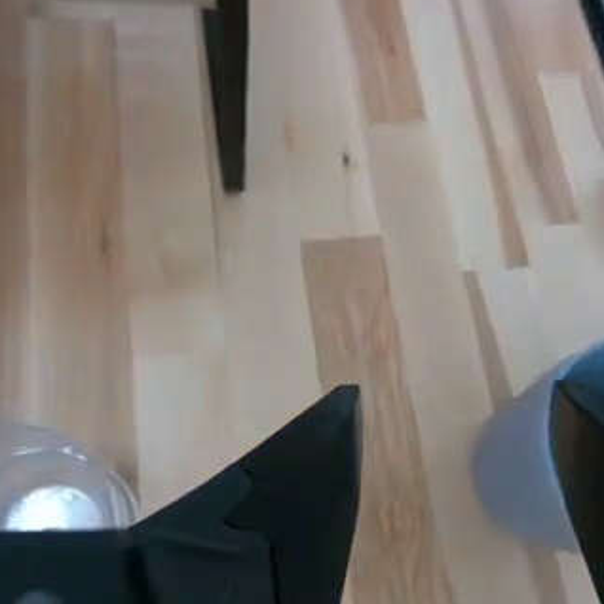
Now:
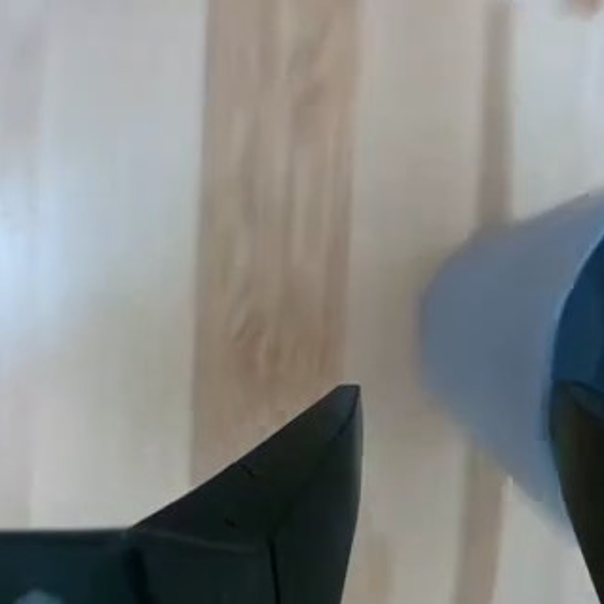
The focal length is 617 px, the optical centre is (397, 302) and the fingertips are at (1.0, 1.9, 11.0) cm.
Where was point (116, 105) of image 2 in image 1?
[272, 385]
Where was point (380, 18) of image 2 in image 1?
[406, 300]
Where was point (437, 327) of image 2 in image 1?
[488, 476]
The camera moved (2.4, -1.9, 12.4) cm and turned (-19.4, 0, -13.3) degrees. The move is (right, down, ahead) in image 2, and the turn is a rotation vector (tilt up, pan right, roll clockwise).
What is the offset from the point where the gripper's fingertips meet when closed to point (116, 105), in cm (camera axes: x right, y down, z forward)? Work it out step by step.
In image 1: (272, 385)
Lens distortion: small
Without the rotation = (272, 385) rotated by (19.4, 0, 13.3) degrees = (278, 144)
Disparity in x = 278 - 116 = 162 px
Pixels from centre = 278 - 397 = -119 px
Depth = (focal length · move right - pixels from centre · move ahead) / disparity = (617 · 2.4 - (-119) · 12.4) / 162 = (1480.8 - (-1475.6)) / 162 = 2956.4 / 162 = 18.2 cm
Right of the camera = (x - centre x) · depth / focal length = (116 - 397) · 18.2 / 617 = -8.3 cm
Down from the camera = (y - centre y) · depth / focal length = (105 - 302) · 18.2 / 617 = -5.8 cm
From the fingertips = (right, down, depth) - fingertips = (-8.3, -5.8, 18.2) - (1.0, 1.9, 11.0) = (-9.3, -7.7, 7.2) cm
Is that point where the fingertips would close? no
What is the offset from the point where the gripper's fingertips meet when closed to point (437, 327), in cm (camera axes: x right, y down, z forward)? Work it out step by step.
In image 1: (488, 476)
Lens distortion: small
Without the rotation = (488, 476) rotated by (19.4, 0, 13.3) degrees = (467, 280)
Disparity in y = 280 - 327 = -47 px
Pixels from centre = 280 - 302 = -22 px
Depth = (focal length · move down - pixels from centre · move ahead) / disparity = (617 · (-1.9) - (-22) · 12.4) / (-47) = (-1172.3 - (-272.8)) / (-47) = -899.5 / (-47) = 19.1 cm
Right of the camera = (x - centre x) · depth / focal length = (437 - 397) · 19.1 / 617 = 1.2 cm
Down from the camera = (y - centre y) · depth / focal length = (327 - 302) · 19.1 / 617 = 0.8 cm
From the fingertips = (right, down, depth) - fingertips = (1.2, 0.8, 19.1) - (1.0, 1.9, 11.0) = (0.2, -1.1, 8.1) cm
Is that point where the fingertips would close? no
